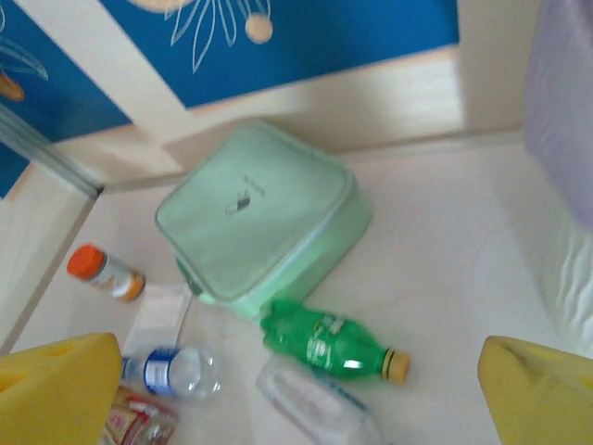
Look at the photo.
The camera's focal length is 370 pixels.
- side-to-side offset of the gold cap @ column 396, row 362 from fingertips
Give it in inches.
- Right 3.6 in
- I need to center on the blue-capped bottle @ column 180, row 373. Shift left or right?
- Left
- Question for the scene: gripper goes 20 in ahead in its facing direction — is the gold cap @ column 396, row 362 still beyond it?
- No
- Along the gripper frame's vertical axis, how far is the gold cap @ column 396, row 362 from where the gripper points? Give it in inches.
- Down 7.8 in
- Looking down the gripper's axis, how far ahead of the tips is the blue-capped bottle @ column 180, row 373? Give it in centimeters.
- ~22.5 cm
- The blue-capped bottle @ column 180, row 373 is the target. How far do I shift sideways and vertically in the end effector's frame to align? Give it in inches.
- Left 5.4 in / down 10.7 in
